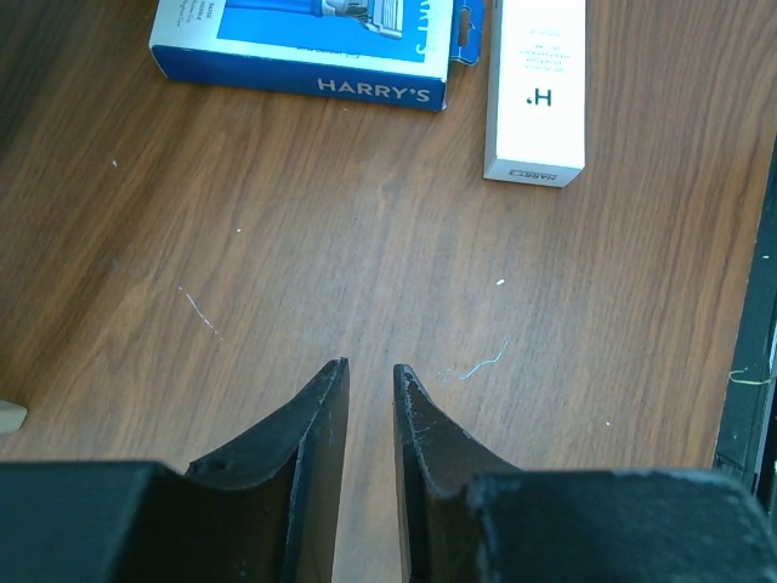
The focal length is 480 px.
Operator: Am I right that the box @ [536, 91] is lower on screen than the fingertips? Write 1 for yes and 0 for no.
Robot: 0
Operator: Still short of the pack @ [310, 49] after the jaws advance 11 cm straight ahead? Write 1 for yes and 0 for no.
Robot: 1
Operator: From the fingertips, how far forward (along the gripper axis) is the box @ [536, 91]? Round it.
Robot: 22 cm
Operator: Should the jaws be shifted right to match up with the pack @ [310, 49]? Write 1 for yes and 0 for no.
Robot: 0
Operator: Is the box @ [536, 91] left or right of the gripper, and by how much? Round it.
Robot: right by 10 cm
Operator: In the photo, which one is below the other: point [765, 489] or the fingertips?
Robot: point [765, 489]
